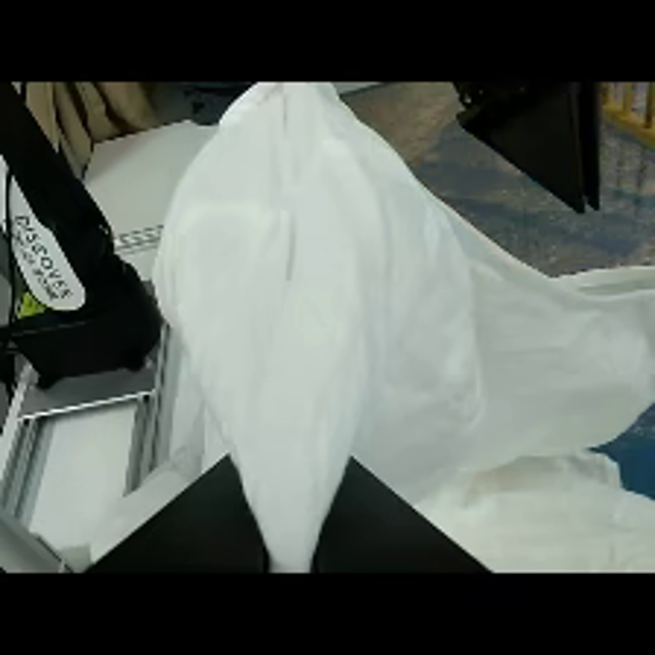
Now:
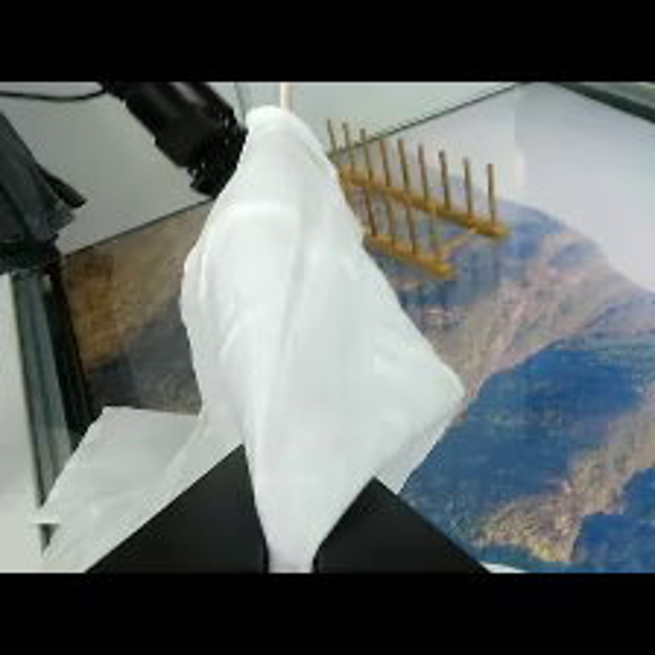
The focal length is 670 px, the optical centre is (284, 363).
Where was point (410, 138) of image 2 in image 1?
out of view
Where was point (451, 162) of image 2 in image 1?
out of view
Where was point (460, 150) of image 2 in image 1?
out of view
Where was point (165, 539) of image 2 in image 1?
on the gripper
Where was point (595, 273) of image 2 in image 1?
out of view
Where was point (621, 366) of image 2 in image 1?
out of view
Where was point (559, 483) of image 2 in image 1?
out of view
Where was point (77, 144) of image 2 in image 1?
out of view
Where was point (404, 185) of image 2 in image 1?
out of view
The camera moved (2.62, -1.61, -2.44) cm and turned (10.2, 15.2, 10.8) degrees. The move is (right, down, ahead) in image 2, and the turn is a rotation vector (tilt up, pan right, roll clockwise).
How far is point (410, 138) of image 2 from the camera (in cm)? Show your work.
Same point in image 1: out of view, so can't triangulate
Depth by eye ≈ 117.9 cm
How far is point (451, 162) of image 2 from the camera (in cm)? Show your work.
Same point in image 1: out of view, so can't triangulate
Depth by eye ≈ 107.7 cm
